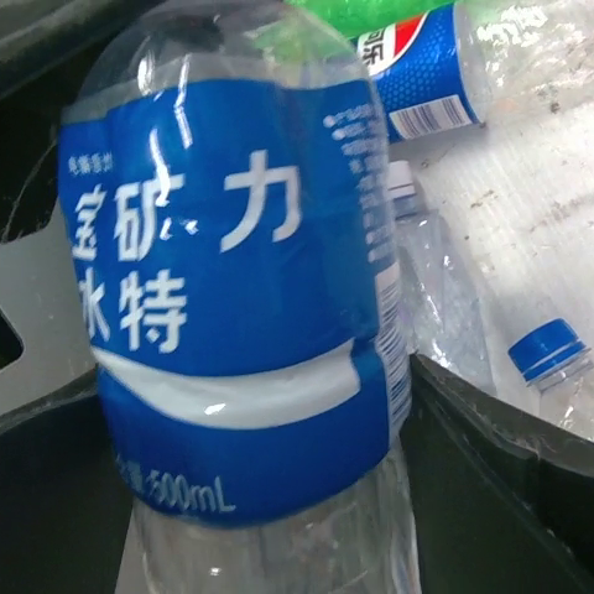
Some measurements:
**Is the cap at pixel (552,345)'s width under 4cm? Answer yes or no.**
yes

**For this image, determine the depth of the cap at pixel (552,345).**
Somewhere near 240mm.

